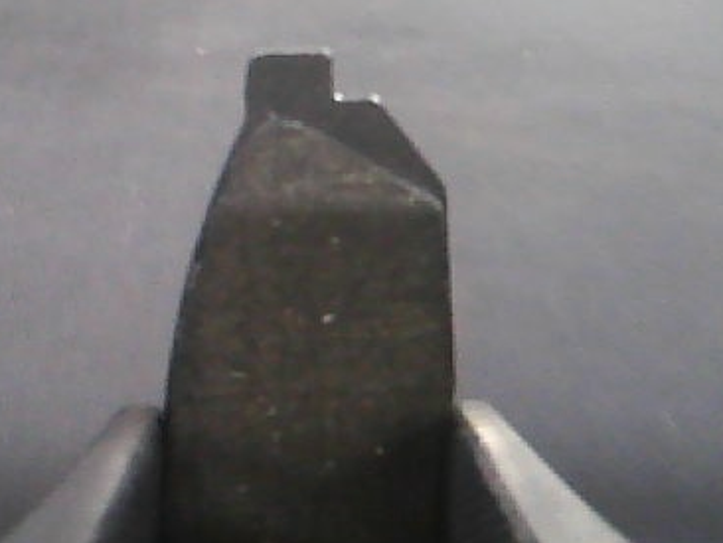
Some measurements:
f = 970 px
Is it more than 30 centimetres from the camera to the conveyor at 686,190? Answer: yep
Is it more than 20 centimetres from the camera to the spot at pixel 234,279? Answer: nope
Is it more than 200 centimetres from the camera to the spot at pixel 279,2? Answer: nope
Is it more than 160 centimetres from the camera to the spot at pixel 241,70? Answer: nope
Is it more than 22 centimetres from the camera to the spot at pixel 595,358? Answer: yep
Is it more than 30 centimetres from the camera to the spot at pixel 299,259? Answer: nope
